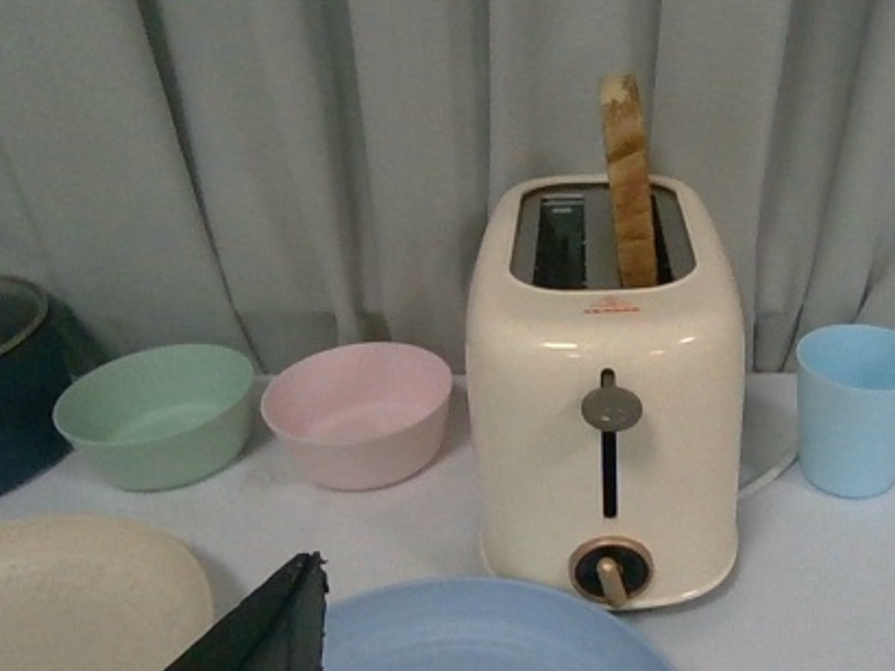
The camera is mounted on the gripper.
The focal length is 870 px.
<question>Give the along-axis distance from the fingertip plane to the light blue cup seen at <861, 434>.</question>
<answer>12.7 in</answer>
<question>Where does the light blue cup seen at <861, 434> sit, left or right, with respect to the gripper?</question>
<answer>right</answer>
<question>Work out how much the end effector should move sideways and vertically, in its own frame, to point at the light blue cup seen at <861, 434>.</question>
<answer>right by 5.9 in, then down by 8.1 in</answer>
